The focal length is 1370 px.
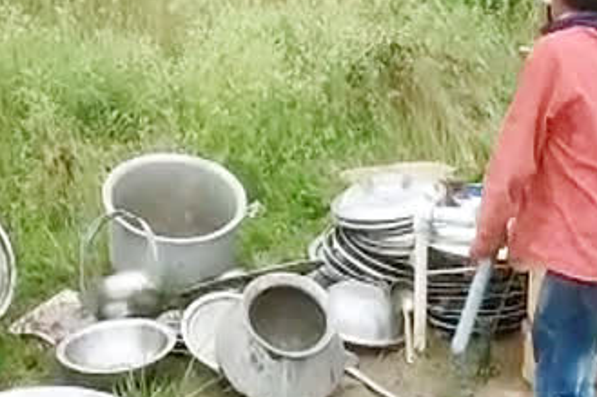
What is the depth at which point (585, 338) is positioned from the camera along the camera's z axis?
3201 mm

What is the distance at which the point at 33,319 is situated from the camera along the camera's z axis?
459 cm

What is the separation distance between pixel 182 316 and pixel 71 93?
168 cm

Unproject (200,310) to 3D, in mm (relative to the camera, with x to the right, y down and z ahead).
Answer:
(-319, 367, 4479)

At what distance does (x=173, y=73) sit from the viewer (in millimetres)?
6058

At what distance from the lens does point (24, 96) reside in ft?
18.8

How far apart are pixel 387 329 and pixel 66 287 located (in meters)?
1.17

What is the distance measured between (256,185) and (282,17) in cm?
141

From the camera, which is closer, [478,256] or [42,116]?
[478,256]

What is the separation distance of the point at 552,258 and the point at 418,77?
9.34 ft

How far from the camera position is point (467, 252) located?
14.3 ft

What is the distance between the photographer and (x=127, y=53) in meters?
6.25

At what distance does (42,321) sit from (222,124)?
4.55 feet

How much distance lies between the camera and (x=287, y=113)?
5.77 metres

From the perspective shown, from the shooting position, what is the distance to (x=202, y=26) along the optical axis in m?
6.78

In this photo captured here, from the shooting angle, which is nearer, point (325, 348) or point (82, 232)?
point (325, 348)

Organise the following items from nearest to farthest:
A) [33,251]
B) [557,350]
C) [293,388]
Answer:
[557,350] < [293,388] < [33,251]

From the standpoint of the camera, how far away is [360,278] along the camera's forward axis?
180 inches

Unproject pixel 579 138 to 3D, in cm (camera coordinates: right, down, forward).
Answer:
(64, -14, 308)

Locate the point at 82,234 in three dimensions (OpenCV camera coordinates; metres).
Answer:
(-0.78, 0.13, 5.01)

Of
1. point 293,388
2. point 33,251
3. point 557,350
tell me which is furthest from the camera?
point 33,251

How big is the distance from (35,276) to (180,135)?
3.44ft
